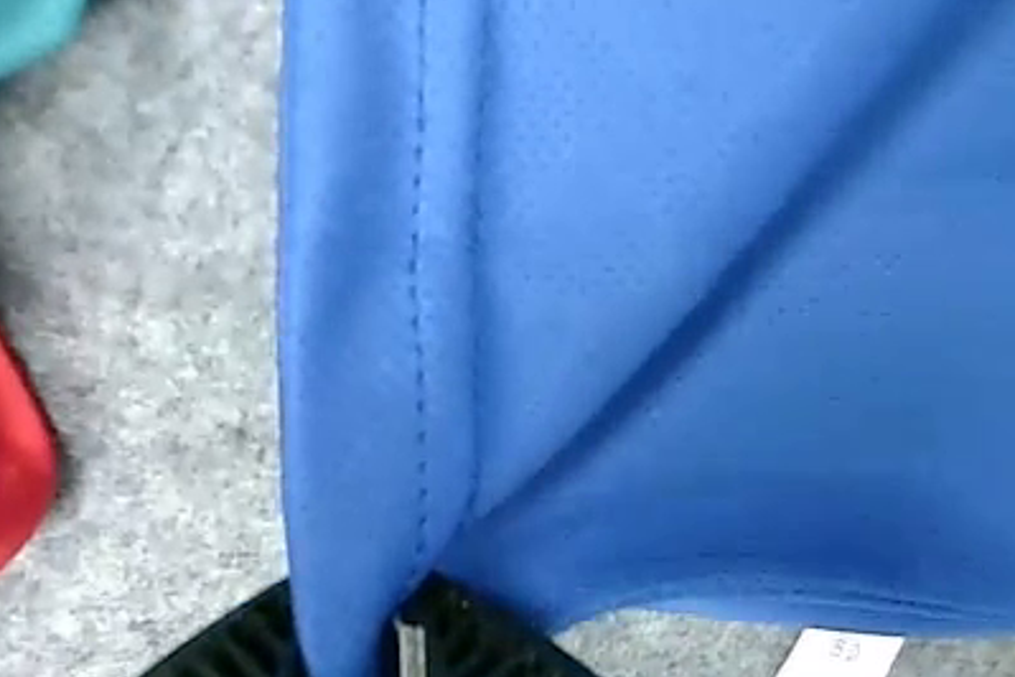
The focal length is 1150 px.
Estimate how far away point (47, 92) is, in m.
0.135
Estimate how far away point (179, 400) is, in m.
0.148
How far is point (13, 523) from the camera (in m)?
0.141
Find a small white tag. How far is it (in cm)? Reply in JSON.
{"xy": [835, 670], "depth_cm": 15.8}
